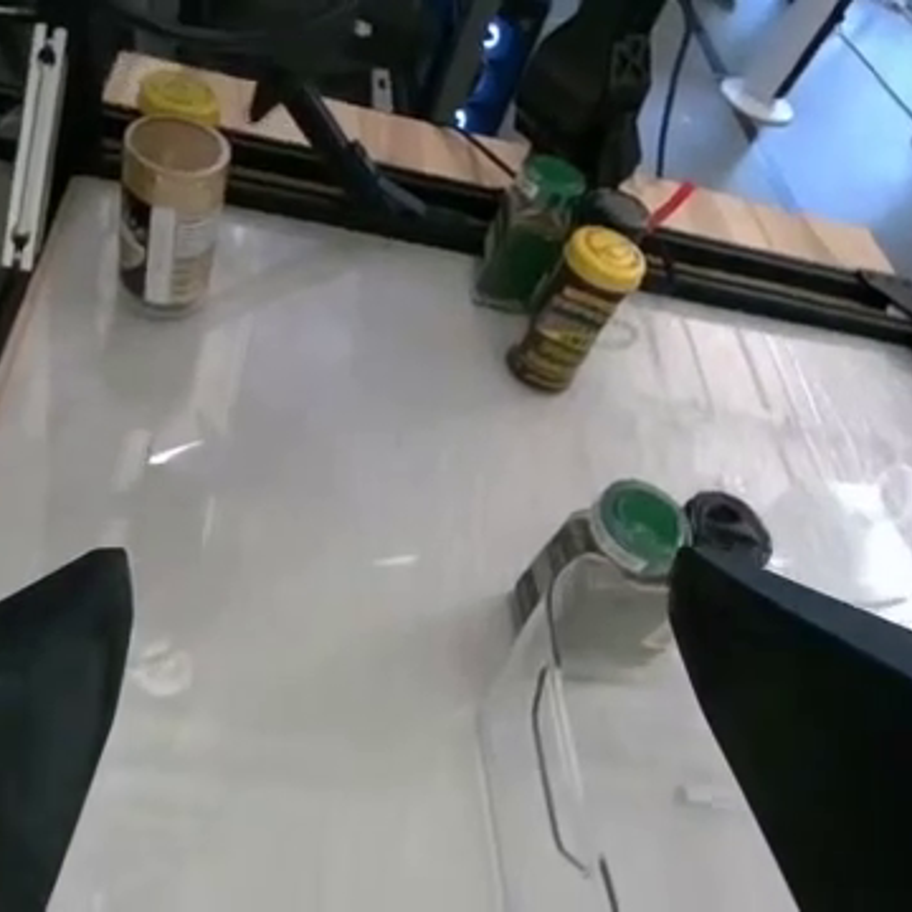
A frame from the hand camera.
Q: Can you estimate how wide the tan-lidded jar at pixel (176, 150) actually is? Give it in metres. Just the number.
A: 0.055
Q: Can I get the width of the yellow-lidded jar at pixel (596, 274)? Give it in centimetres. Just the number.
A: 4.6
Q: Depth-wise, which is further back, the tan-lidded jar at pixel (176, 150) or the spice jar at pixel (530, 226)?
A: spice jar
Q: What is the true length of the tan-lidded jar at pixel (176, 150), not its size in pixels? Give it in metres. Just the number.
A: 0.117
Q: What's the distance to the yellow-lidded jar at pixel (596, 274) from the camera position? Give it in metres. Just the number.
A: 0.493
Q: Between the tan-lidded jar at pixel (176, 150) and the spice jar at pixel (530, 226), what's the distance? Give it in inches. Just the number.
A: 9.6
